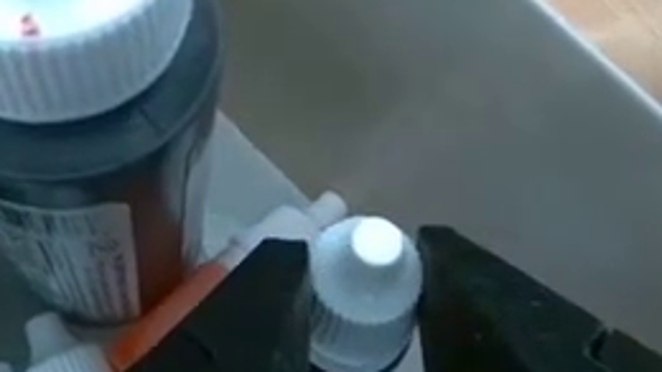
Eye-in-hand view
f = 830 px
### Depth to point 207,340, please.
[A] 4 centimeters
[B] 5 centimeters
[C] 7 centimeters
[C] 7 centimeters

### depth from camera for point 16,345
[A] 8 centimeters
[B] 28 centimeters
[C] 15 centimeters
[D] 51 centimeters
[C] 15 centimeters

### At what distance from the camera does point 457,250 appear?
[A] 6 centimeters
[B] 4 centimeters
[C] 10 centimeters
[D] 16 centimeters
[C] 10 centimeters

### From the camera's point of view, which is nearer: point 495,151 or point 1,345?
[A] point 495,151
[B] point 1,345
[A] point 495,151

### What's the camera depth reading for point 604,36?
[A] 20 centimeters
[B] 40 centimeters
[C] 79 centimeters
[A] 20 centimeters

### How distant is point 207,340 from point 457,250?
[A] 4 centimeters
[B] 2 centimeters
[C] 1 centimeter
[A] 4 centimeters

